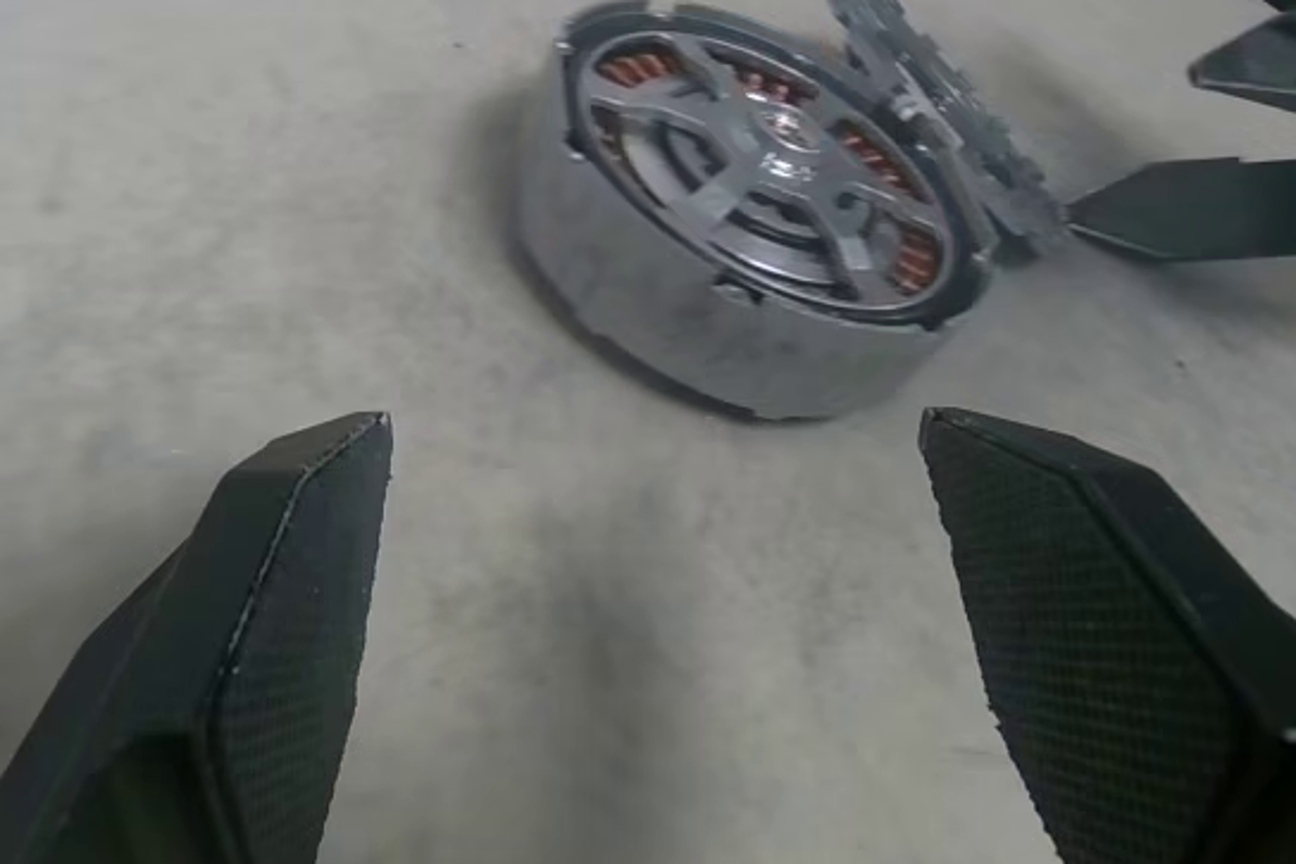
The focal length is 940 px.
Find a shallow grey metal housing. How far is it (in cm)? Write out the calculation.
Position in the image: (734, 213)
Endpoints: (532, 120), (965, 312)
Size in pixels = sqrt((965 - 532)**2 + (312 - 120)**2) = 474 px
Actual size ~ 8.3 cm
Depth = focal length * actual size / size in pixels = 940 * 8.3 / 474 = 16.5 cm
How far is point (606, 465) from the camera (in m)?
0.144
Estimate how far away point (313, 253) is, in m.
0.151
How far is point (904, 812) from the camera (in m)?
0.125
